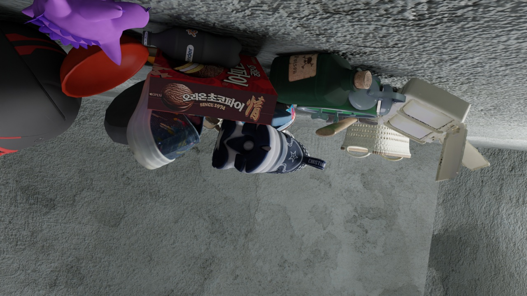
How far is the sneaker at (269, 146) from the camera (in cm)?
68.6
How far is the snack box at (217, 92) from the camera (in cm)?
46.2
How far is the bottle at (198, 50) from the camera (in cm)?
43.1
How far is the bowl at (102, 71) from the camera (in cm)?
50.2
